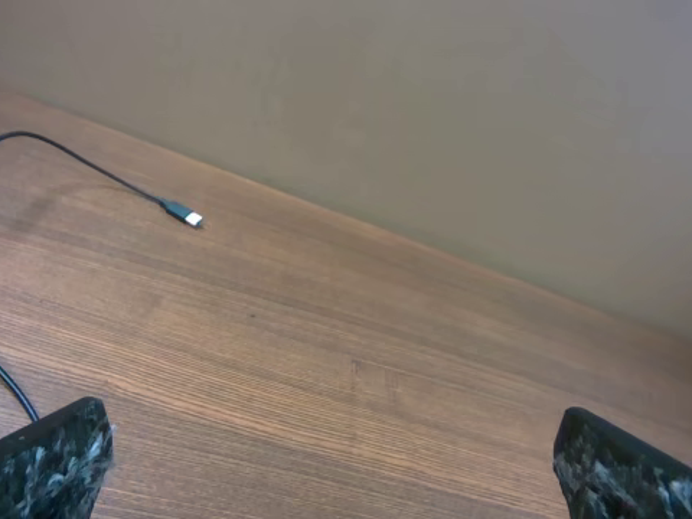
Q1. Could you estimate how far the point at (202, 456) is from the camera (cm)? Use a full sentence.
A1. From the lens, the point at (202, 456) is about 26.8 cm away.

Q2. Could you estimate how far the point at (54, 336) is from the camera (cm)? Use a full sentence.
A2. From the lens, the point at (54, 336) is about 29.5 cm away.

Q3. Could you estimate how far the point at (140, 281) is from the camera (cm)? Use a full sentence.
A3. From the lens, the point at (140, 281) is about 37.0 cm away.

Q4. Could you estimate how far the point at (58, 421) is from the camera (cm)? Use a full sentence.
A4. From the lens, the point at (58, 421) is about 7.8 cm away.

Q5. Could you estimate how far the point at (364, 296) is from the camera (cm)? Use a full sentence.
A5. From the lens, the point at (364, 296) is about 48.1 cm away.

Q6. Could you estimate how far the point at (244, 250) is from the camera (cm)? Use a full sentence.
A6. From the lens, the point at (244, 250) is about 46.8 cm away.

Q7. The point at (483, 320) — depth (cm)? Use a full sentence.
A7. The estimated depth of the point at (483, 320) from the camera is 53.9 cm.

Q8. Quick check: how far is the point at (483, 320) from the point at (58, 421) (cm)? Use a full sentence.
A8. Between the point at (483, 320) and the point at (58, 421), the distance is 50.7 cm.

